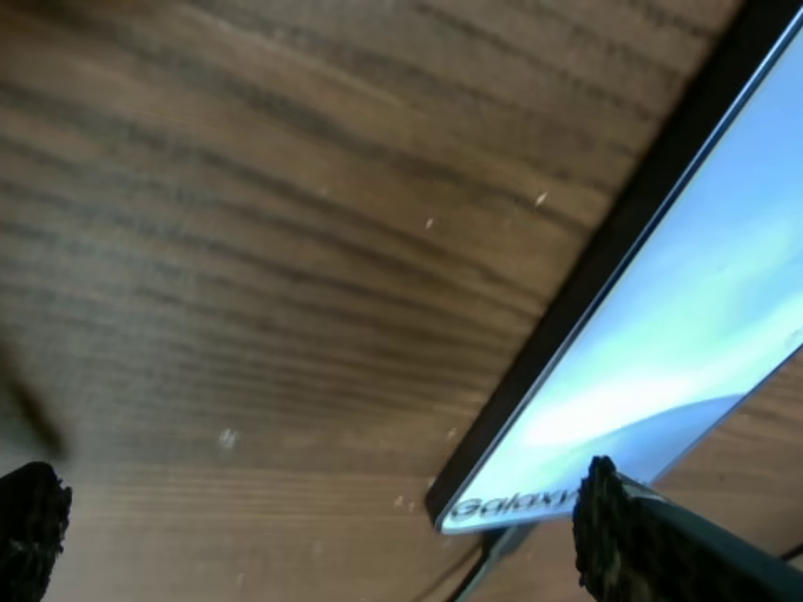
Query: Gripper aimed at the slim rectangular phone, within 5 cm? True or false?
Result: false
